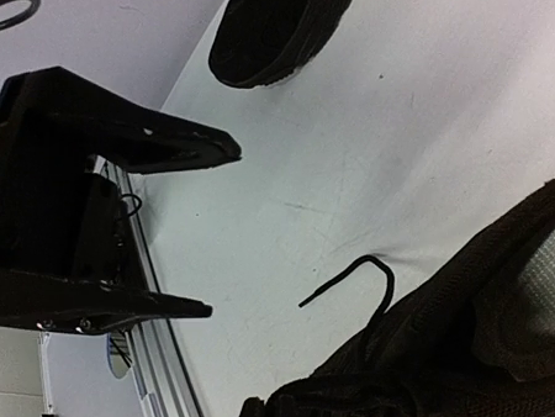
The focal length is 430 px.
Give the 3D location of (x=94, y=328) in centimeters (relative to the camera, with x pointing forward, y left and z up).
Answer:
(16.3, 7.7, -5.1)

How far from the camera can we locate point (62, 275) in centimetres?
16.8

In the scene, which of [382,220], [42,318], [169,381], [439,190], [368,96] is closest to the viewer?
[42,318]

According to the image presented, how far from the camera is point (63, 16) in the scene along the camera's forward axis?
1.581ft

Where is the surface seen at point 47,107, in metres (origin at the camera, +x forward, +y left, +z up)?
(0.137, 0.084, 0.036)

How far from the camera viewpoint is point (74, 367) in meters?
0.650

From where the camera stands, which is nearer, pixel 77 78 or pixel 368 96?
pixel 77 78

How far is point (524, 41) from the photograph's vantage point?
21.6 cm

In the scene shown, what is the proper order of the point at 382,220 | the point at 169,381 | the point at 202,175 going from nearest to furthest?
the point at 382,220 → the point at 169,381 → the point at 202,175

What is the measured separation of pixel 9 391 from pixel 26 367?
19.1 cm

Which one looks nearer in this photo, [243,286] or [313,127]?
[313,127]

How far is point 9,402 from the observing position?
1459 millimetres

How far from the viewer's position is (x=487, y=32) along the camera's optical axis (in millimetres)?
237

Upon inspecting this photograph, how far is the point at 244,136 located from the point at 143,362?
0.283 m

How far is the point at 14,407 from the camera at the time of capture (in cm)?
148.6

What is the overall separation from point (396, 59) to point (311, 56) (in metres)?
0.096

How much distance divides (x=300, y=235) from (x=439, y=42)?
0.178 m

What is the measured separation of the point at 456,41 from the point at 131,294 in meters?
0.252

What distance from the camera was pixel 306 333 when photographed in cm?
30.2

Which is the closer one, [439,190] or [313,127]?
[439,190]

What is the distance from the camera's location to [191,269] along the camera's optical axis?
0.443m

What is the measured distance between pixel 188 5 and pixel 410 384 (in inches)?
22.04

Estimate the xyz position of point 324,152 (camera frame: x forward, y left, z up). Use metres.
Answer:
(0.329, -0.037, 0.044)
